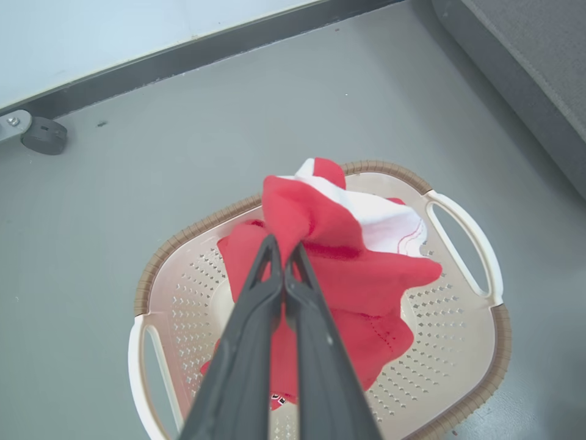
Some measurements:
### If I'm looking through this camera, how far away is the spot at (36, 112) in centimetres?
approximately 48.5 cm

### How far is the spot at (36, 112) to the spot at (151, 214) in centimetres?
approximately 28.1 cm

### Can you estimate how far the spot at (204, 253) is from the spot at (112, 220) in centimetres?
approximately 22.6 cm

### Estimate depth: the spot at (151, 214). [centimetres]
approximately 45.6 cm

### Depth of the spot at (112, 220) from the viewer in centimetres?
approximately 45.1 cm

